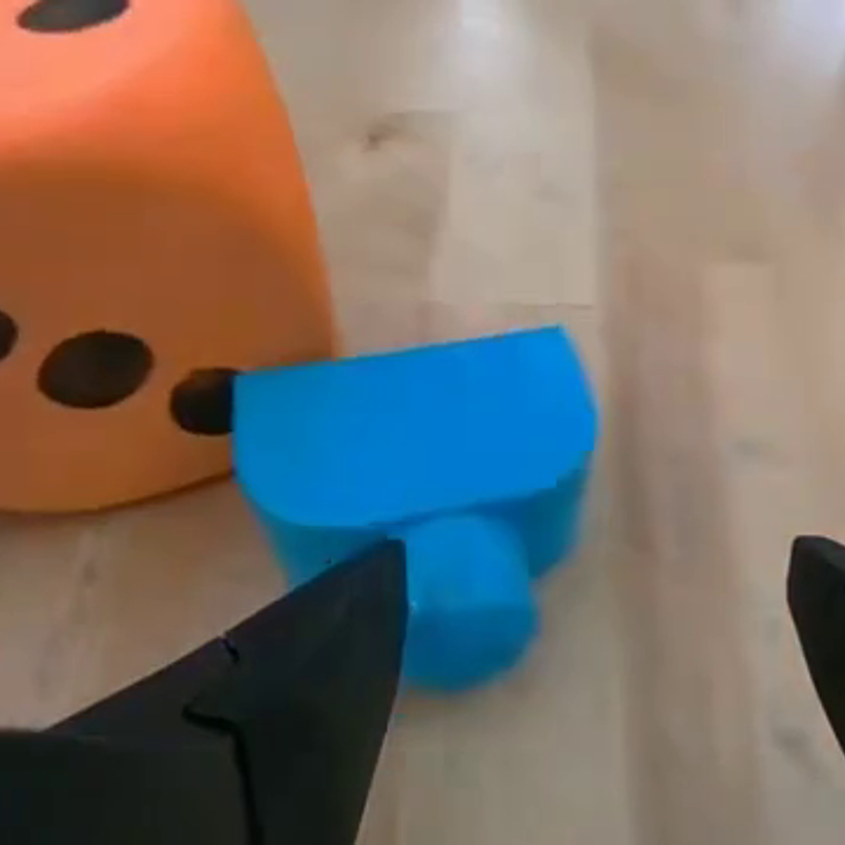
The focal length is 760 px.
If the column index for the blue block at 421,444 were accidentally copied from the orange block at 45,249, would it be too large or too small, with columns numbered left to right? -> Too small
Seen from the camera, does reaching the blue block at 421,444 from its right put the hand between the orange block at 45,249 and the blue block at 421,444? -> No
